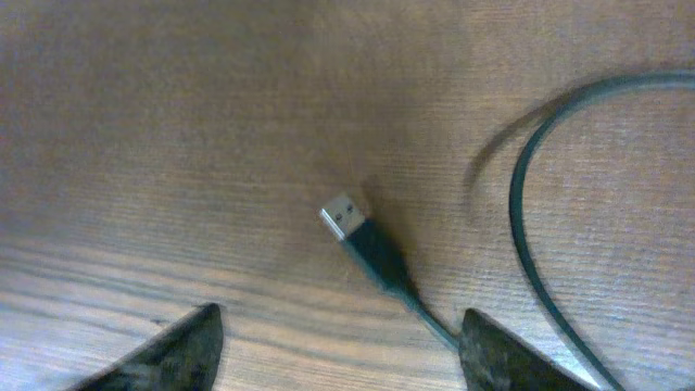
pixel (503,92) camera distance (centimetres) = 13.2
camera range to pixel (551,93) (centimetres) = 12.8
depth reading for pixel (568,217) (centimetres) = 12.5
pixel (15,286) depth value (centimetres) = 17.8
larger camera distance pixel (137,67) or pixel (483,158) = pixel (137,67)
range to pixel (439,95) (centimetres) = 13.7
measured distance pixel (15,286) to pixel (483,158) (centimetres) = 23.2
